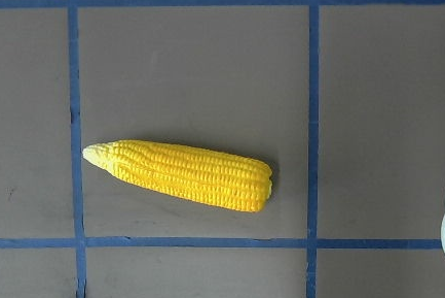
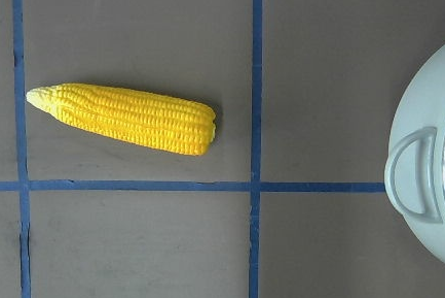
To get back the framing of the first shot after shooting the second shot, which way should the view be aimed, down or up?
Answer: up
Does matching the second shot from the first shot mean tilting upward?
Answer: no
